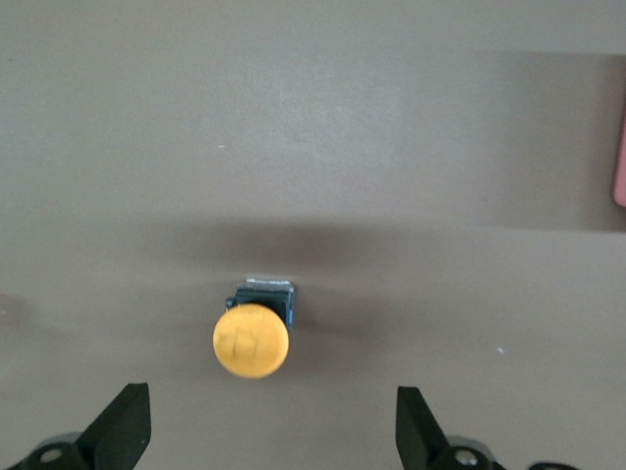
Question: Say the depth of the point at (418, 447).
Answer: The camera is separated from the point at (418, 447) by 118 millimeters.

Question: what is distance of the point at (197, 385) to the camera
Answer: The point at (197, 385) appears at a camera distance of 298 millimeters.

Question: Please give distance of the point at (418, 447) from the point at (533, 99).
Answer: The distance separating the point at (418, 447) and the point at (533, 99) is roughly 241 millimeters.

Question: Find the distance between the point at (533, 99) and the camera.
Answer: The distance from the camera to the point at (533, 99) is 273 millimeters.

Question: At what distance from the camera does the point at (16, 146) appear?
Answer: The camera sees the point at (16, 146) at a depth of 274 millimeters.

